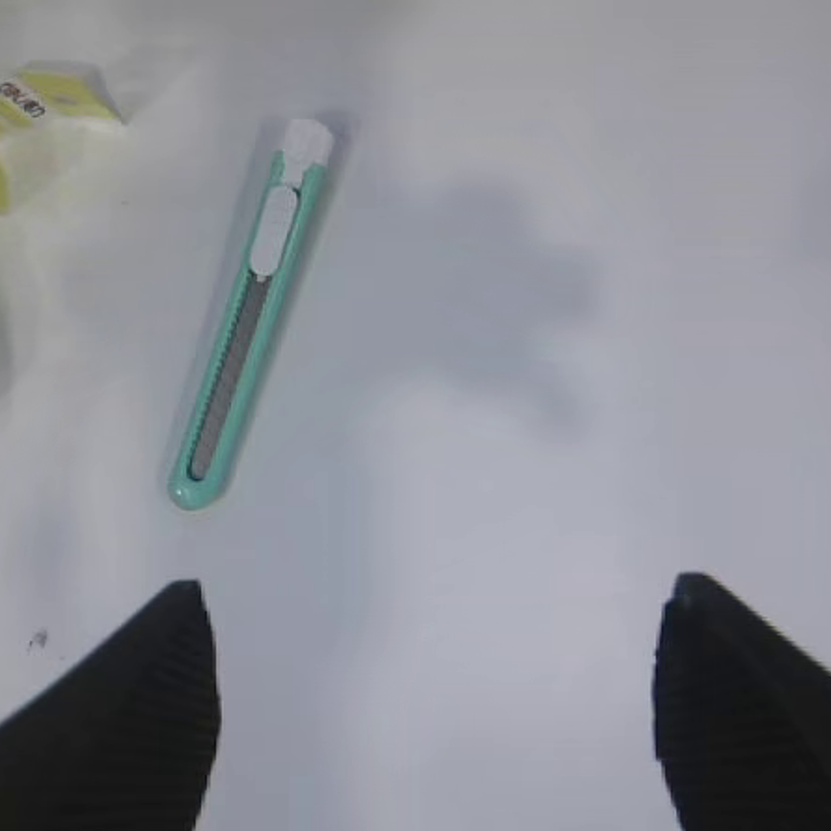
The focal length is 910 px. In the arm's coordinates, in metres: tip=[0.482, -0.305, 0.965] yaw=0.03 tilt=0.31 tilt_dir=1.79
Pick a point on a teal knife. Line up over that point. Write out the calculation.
Teal knife: pixel (245, 328)
Going straight down, the gripper lands at: (451, 427)
Gap right in the picture: about -0.064 m
Gap up in the picture: about 0.031 m
Picture right, in the arm's axes = (cos(yaw), sin(yaw)) = (cos(0.03), sin(0.03)) = (1.000, 0.030)
Picture up, in the arm's axes = (-sin(yaw), cos(yaw)) = (-0.030, 1.000)
Move = gap right * picture right + gap up * picture up = -0.064 * (1.000, 0.030) + 0.031 * (-0.030, 1.000) = (-0.065, 0.029) m
Target = tip + move = (0.482, -0.305) + (-0.065, 0.029) = (0.417, -0.276) m
Distance to move = sqrt((-0.065)^2 + 0.029^2) = 0.071 m
Lined up before the move (within 0.02 m)? 0.071 >= 0.02, so no
